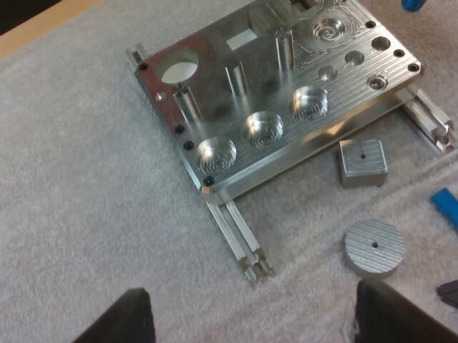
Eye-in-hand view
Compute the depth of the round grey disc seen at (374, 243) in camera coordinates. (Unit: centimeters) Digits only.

38.4

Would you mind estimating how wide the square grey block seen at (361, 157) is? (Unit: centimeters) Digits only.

4.2

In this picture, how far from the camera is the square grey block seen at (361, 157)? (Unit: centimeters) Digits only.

42.0

